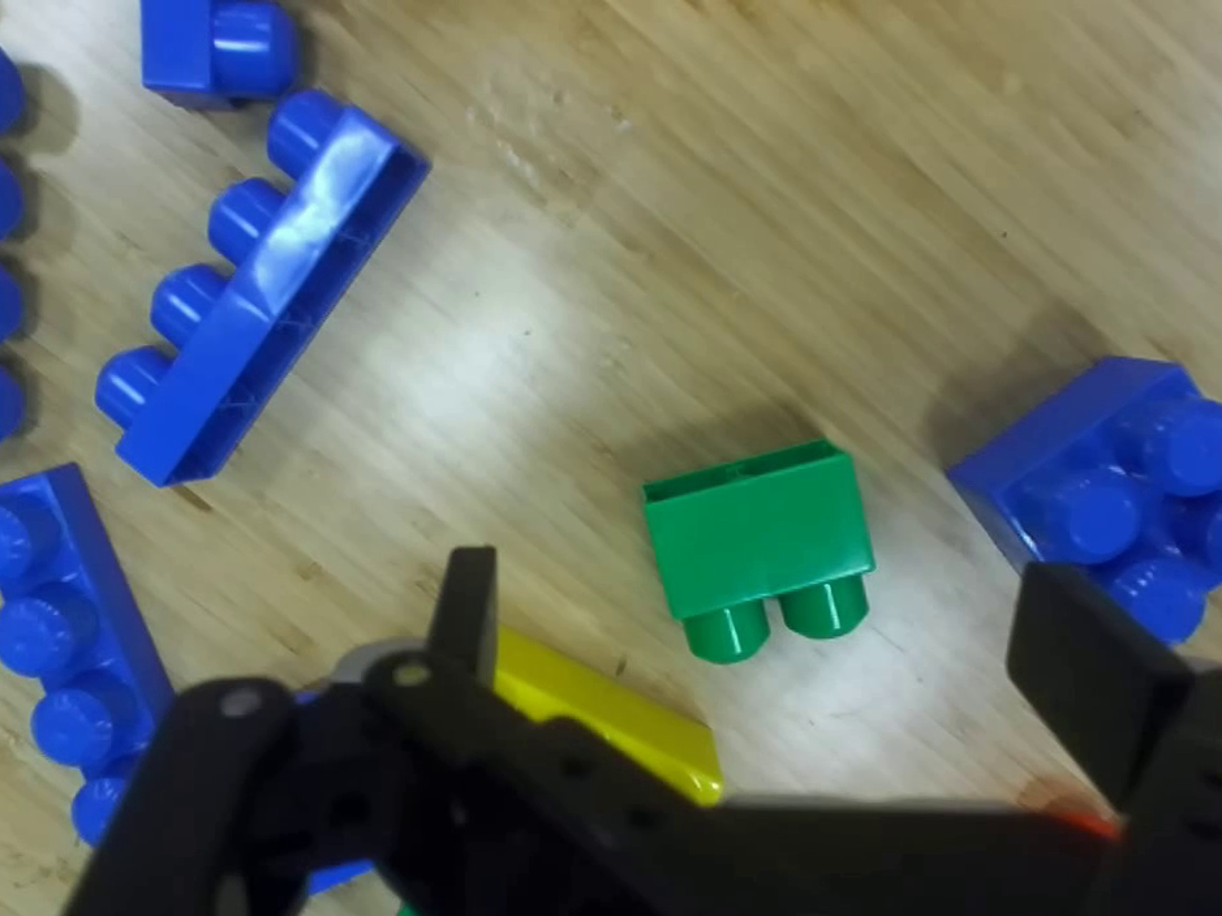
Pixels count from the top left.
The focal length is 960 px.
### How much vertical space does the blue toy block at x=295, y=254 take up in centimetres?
3.4

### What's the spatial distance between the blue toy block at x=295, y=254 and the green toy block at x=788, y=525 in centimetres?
16.7

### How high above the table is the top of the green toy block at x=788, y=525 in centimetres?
3.7

